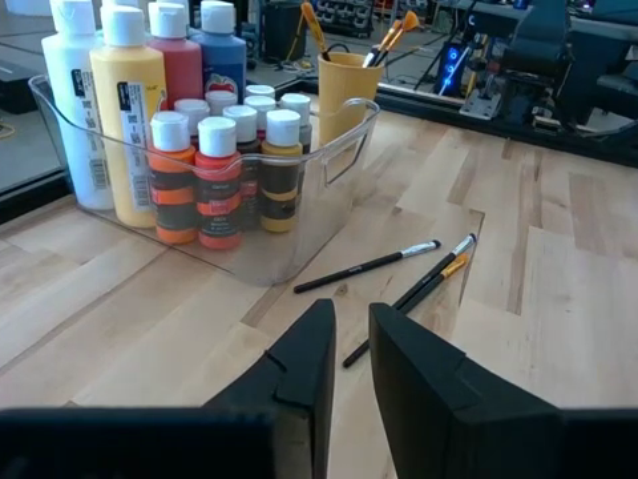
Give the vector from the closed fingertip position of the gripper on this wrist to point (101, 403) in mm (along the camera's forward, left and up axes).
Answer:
(118, 126, -68)

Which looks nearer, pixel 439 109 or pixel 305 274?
pixel 305 274

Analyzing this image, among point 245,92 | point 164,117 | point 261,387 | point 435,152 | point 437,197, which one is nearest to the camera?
point 261,387

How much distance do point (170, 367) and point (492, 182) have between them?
0.44 metres

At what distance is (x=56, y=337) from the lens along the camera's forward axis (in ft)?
0.86

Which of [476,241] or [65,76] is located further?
[476,241]

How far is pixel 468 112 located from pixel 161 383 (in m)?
0.66

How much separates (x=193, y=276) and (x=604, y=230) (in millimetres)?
422

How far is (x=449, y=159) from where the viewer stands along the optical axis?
0.59m

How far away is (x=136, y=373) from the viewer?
0.24 metres

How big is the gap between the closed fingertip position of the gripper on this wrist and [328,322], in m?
0.02

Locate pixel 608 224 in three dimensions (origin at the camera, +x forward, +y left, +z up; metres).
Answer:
(0.474, -0.318, 0.017)

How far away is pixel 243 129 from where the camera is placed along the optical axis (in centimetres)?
33.4

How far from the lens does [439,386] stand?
6.4 cm

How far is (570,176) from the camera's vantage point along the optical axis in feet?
1.90

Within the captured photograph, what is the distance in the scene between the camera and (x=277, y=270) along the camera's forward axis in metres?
0.32

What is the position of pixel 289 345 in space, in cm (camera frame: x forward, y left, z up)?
(7.9, 0.6, -1.9)

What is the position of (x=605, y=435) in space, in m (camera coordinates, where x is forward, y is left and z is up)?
(0.035, -0.024, -0.016)

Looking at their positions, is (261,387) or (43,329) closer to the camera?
(261,387)

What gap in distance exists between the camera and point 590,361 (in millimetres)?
295

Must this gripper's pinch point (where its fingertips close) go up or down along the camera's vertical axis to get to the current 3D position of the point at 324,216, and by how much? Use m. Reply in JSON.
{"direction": "up", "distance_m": 0.040}

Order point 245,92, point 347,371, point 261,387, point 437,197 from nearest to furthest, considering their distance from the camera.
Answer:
1. point 261,387
2. point 347,371
3. point 245,92
4. point 437,197

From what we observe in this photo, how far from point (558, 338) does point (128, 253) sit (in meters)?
0.33

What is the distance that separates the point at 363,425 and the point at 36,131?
2997 millimetres

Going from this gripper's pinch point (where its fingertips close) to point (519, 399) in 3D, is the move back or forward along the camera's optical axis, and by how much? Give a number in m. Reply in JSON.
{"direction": "back", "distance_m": 0.050}

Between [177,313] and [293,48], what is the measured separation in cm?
371.8

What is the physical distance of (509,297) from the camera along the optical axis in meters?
0.34
